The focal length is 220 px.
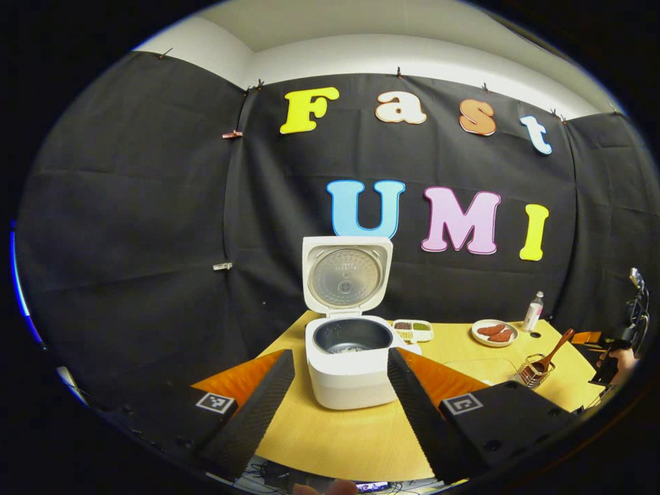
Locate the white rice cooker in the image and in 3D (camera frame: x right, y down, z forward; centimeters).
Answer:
(347, 368), at (2.8, 23.7, 32.7)

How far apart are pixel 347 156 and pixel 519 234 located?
85.3 cm

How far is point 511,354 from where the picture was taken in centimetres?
46.4

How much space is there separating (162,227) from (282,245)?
0.536 metres

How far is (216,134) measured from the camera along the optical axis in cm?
83.7

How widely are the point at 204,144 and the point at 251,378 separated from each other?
1.067m

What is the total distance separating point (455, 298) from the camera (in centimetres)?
78.5

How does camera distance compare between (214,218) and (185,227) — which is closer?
(185,227)

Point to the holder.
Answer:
(533,372)

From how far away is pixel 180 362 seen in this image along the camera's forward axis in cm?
63.5

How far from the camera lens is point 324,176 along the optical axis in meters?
0.919

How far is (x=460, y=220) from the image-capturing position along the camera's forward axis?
0.775 meters

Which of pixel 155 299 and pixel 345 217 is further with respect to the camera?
pixel 345 217

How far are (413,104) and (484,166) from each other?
47.4 centimetres

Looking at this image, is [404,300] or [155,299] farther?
[404,300]

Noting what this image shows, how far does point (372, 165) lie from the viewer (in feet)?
2.874

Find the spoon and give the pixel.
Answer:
[564,339]

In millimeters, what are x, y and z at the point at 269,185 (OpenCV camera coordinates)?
(-279, -322, 952)

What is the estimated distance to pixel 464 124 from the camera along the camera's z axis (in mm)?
728

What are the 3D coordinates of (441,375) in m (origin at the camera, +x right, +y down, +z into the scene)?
(0.060, 0.079, 0.089)
